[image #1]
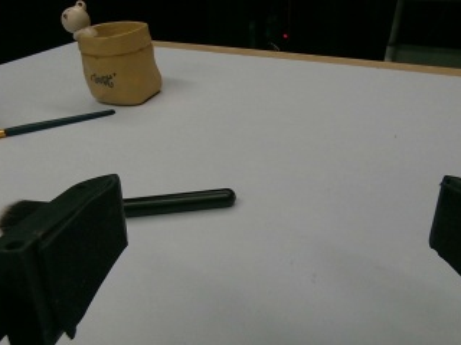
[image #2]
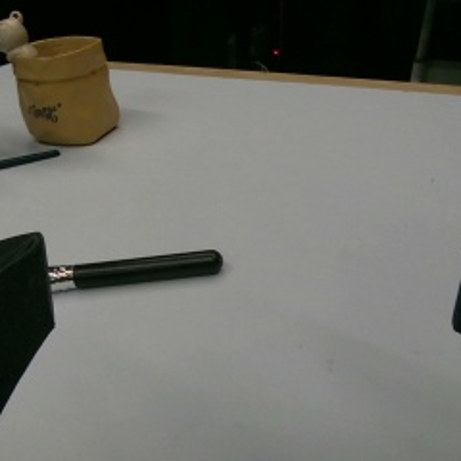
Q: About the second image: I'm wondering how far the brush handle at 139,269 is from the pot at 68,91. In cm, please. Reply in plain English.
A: Around 20.3 centimetres, point to point.
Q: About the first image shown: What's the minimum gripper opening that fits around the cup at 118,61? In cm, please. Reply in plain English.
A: Approximately 8.0 centimetres.
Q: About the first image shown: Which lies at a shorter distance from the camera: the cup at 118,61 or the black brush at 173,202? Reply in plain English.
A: It's the black brush.
